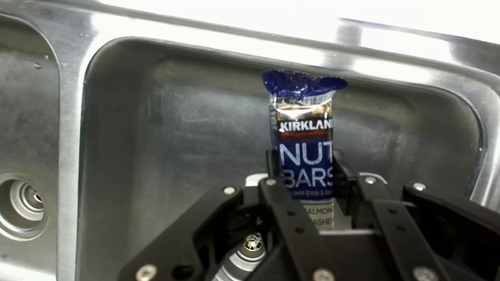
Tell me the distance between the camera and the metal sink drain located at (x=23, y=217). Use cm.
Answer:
48.1 centimetres
